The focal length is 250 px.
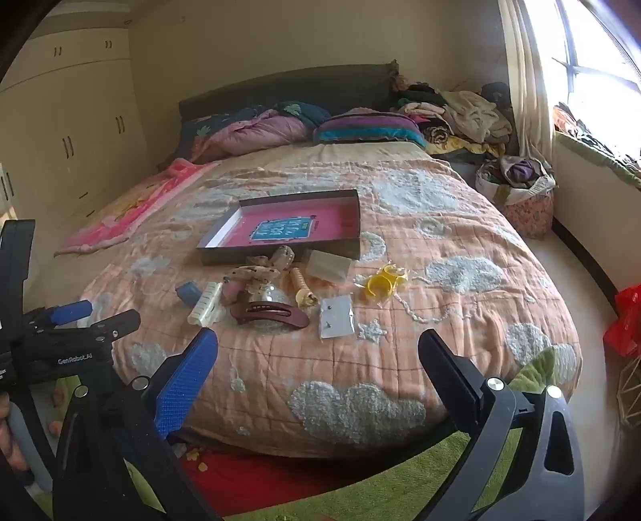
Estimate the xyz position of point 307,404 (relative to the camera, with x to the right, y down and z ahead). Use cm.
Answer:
(-1.2, 15.8, 24.2)

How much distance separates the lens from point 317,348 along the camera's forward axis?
281 millimetres

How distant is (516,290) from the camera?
0.293m

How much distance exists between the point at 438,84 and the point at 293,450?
2639 millimetres

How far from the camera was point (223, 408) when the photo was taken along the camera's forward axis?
10.02 inches

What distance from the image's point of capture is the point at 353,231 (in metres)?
0.465

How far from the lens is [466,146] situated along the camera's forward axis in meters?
1.387

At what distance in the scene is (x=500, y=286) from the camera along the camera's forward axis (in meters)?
0.306

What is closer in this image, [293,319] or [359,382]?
[359,382]

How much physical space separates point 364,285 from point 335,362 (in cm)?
12.6

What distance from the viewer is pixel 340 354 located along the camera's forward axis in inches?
10.64

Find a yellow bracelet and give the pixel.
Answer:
(380,285)

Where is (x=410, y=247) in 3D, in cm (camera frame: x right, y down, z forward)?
(15.7, -2.6, 40.3)

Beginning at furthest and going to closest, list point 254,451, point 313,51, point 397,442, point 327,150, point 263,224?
point 313,51 → point 327,150 → point 263,224 → point 254,451 → point 397,442

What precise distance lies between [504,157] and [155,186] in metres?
2.156

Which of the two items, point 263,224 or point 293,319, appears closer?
point 293,319

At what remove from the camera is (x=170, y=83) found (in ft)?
5.980

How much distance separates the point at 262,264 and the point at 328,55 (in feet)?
7.762
